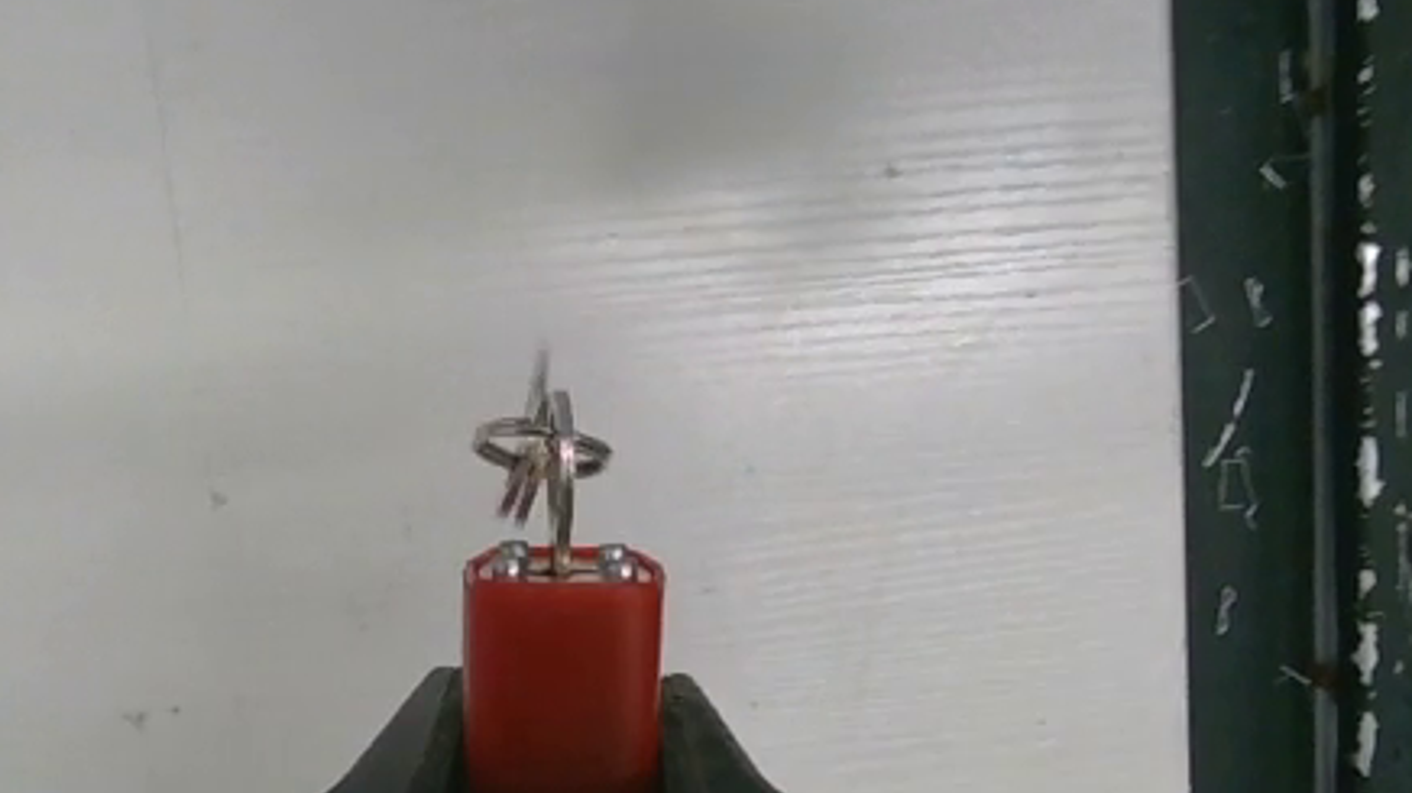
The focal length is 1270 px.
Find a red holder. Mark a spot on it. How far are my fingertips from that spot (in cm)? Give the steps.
Where the fingertips would meet: pixel (554, 691), depth ≈ 14.9 cm
Red holder: pixel (561, 648), depth ≈ 11.0 cm
Forward = object depth - fingertip depth = 11.0 - 14.9 = -3.9 cm
Right of the fingertips ≈ 0.2 cm
Down from the fingertips ≈ -0.9 cm
Straight-line distance = √(forward² + right² + down²) = √((-3.9)² + 0.2² + (-0.9)²) = 4.0 cm
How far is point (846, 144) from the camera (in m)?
0.297
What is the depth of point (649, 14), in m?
0.292
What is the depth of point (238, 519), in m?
0.311
